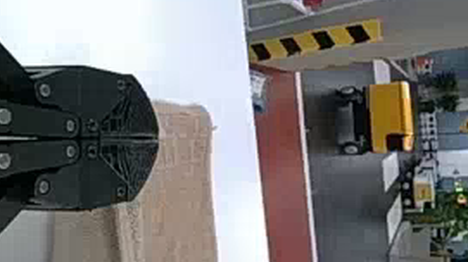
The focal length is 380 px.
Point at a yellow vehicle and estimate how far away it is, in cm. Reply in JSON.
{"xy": [380, 102], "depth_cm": 390.0}
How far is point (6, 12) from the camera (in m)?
0.275
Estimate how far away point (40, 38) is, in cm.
29.6
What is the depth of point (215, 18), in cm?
50.9
